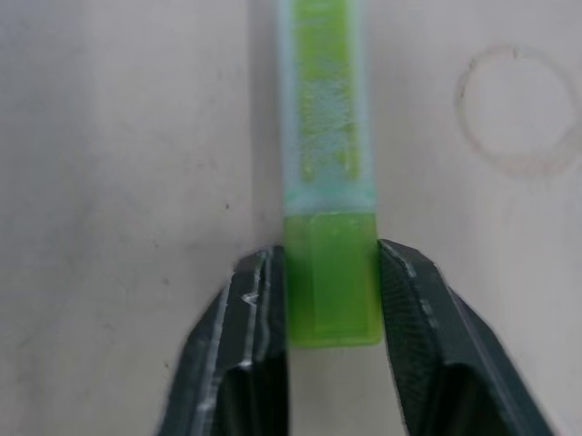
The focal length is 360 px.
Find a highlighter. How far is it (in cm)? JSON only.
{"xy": [329, 181], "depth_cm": 9.2}
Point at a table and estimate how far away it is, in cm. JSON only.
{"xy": [110, 181], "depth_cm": 10.0}
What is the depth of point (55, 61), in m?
0.103
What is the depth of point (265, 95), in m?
0.108
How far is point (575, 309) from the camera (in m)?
0.111
